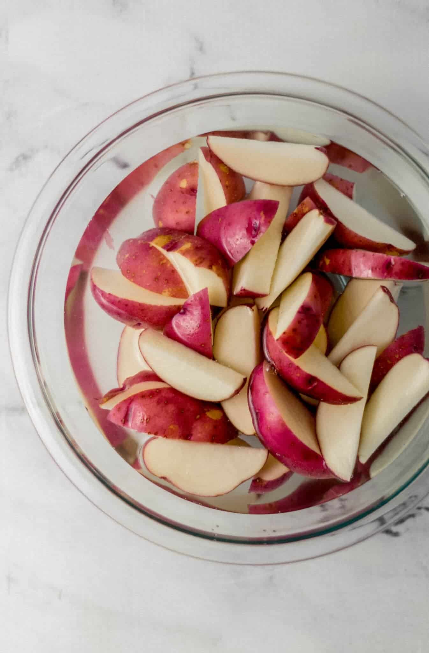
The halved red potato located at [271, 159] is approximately 0.8 inches in width.
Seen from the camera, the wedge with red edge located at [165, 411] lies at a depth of 14.9 inches.
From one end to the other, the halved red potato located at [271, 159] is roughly 2.4 inches.
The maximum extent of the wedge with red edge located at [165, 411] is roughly 2.7 inches.
